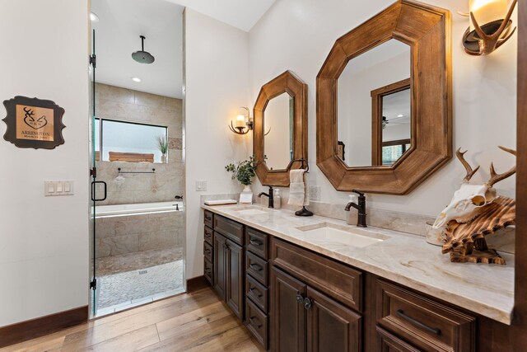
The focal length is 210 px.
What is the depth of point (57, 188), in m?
1.787
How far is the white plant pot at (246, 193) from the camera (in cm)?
253.3
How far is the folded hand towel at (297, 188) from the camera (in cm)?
180.9
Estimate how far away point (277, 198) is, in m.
2.178
